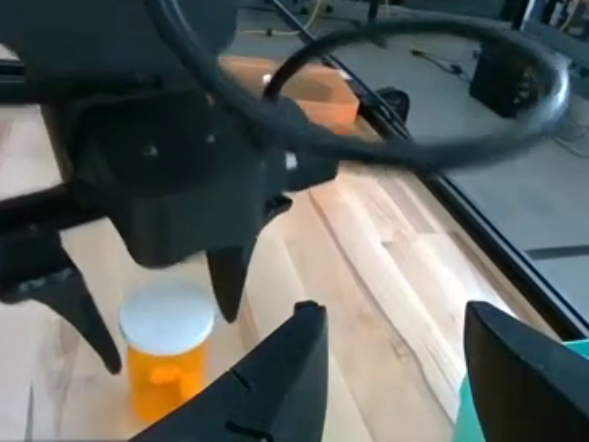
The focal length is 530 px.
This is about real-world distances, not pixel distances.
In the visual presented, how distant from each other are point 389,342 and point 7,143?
40.2 centimetres

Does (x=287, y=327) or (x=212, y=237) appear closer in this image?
(x=287, y=327)

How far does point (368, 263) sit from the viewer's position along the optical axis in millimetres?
435

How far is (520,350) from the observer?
77 millimetres

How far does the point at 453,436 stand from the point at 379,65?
3.859m

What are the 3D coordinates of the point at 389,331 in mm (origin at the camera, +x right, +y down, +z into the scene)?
(68, 79, 368)

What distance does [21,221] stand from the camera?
0.213 meters

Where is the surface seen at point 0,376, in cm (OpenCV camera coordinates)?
(-16.0, 8.6, 30.5)

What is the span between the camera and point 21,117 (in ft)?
1.881

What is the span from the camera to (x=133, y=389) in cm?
27.9

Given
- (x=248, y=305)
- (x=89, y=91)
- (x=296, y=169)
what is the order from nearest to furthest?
(x=89, y=91), (x=296, y=169), (x=248, y=305)

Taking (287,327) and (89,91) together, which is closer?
(287,327)

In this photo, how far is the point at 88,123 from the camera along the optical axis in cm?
18.2

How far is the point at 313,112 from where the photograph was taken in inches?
21.67

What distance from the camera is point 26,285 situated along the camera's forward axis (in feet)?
0.687

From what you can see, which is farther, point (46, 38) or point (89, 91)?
point (89, 91)

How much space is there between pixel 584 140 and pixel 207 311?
3.516 metres

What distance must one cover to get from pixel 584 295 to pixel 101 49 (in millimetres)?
2064

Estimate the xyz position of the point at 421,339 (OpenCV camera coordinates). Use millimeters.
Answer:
(91, 84, 365)

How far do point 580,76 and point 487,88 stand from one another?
0.633 meters

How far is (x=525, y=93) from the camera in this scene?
3.201 metres

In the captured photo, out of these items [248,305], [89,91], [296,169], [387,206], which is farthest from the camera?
[387,206]
